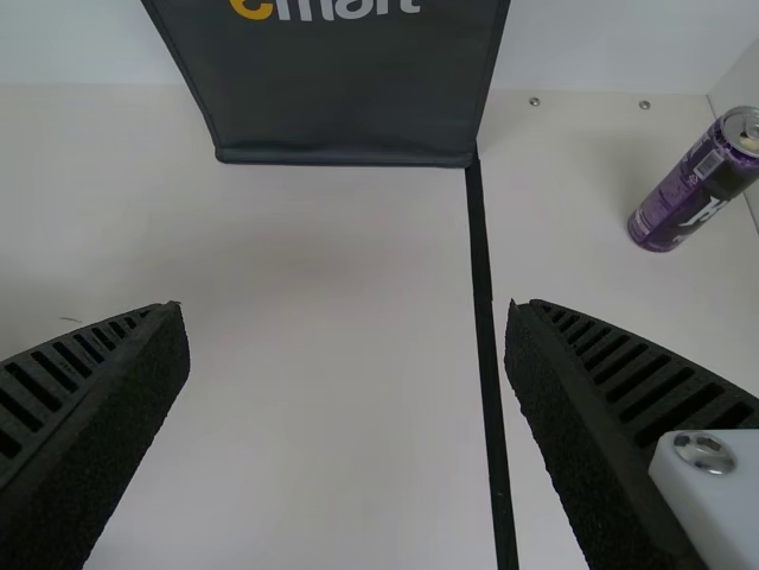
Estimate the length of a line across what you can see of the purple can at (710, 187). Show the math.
Actual span ≈ 5.3 cm
Edges: (681, 161), (727, 202)
Span in the image = sqrt((727 - 681)^2 + (202 - 161)^2) = 62 px
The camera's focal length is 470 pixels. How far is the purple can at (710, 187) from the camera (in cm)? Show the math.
Depth = focal length * actual span / span in the image = 470 * 5.3 / 62 = 40.2 cm
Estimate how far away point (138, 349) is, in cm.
9.1
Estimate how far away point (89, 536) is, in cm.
7.3
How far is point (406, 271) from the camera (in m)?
0.482
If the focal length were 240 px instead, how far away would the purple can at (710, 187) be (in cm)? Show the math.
Depth = focal length * actual span / span in the image = 240 * 5.3 / 62 = 20.5 cm
